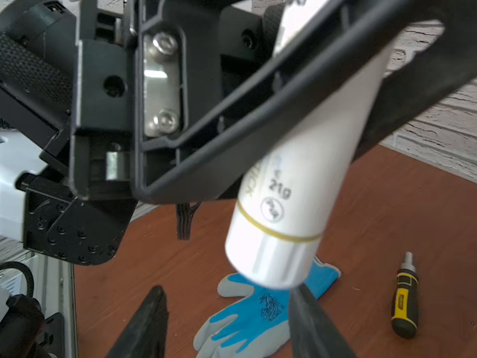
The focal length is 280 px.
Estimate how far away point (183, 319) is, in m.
0.423
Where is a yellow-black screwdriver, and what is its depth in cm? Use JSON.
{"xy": [406, 298], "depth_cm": 35.1}
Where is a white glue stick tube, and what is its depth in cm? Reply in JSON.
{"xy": [291, 185], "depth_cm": 6.1}
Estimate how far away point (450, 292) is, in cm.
37.1
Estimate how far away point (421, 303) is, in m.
0.368
